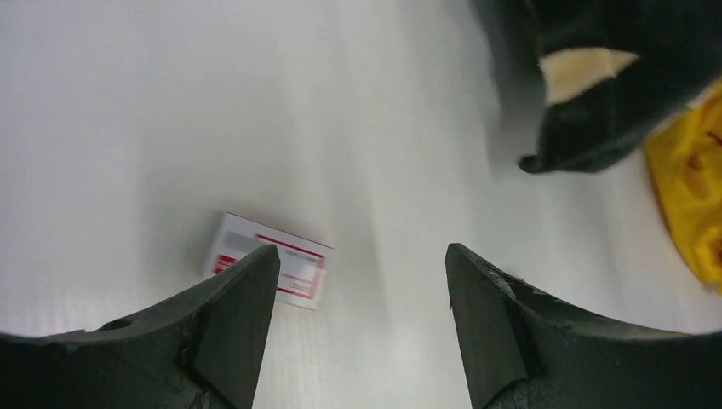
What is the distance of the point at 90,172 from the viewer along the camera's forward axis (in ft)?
0.594

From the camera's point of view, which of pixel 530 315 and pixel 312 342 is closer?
pixel 530 315

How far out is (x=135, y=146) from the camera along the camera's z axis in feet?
0.631

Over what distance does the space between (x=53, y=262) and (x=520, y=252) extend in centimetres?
32.2

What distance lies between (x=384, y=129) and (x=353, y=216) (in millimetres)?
71

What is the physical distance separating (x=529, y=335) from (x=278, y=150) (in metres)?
0.190

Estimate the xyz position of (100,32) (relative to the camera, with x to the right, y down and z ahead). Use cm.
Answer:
(-14.1, -9.1, 19.2)

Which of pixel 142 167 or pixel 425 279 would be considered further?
pixel 425 279

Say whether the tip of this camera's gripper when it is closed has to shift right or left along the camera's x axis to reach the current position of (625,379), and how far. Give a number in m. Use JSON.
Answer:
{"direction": "right", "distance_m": 0.038}

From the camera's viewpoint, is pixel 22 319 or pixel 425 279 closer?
pixel 22 319

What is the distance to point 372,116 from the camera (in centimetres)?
26.9

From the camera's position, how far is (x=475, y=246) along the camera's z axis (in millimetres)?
299

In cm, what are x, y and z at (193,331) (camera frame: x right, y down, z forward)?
(-3.5, 2.5, 7.4)

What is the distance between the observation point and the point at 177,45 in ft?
0.690

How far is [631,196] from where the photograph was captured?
0.433 m

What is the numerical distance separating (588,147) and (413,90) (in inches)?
5.23

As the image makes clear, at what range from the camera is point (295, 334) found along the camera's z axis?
0.219m

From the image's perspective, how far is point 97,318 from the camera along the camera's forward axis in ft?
0.570

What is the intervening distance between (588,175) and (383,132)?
0.260m

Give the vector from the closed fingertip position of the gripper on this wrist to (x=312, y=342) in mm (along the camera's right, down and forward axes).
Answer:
(-31, 64, 73)

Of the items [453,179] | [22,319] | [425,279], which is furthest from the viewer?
[453,179]

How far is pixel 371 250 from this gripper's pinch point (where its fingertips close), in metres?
0.103

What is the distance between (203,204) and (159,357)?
15.5 centimetres

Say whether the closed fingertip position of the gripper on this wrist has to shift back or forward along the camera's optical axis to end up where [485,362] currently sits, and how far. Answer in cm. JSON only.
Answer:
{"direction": "back", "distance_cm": 4.9}

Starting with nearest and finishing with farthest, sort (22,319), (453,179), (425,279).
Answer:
1. (22,319)
2. (425,279)
3. (453,179)

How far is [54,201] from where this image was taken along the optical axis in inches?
6.79

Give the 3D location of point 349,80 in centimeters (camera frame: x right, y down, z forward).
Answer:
(-1.2, -9.0, 26.4)
